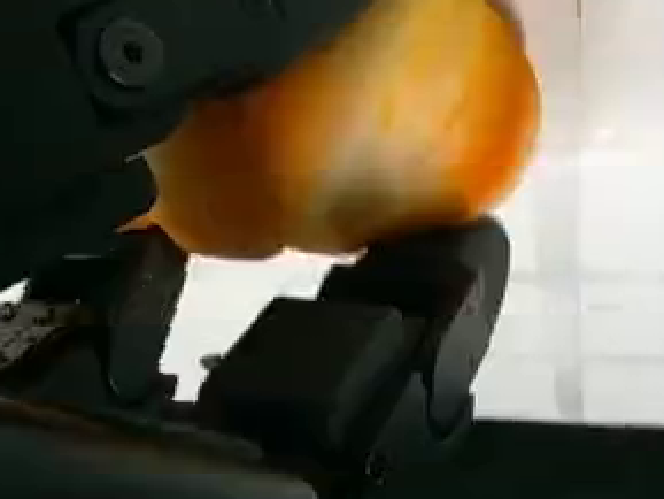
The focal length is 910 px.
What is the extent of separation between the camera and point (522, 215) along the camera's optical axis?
242mm

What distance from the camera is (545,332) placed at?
338mm

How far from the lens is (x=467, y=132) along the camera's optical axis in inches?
5.15

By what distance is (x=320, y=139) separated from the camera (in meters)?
0.120

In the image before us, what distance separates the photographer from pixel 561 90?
18.3 centimetres

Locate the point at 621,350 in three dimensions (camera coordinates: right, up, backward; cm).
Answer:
(11.1, -3.9, -34.7)

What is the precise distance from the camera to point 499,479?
0.703 meters

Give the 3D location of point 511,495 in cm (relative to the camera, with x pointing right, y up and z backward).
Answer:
(13.9, -19.1, -69.6)

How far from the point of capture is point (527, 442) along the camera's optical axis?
701mm

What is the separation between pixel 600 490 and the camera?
68.0cm

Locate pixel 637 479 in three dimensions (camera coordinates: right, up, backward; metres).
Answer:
(0.231, -0.174, -0.676)

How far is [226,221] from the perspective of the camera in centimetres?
13.0
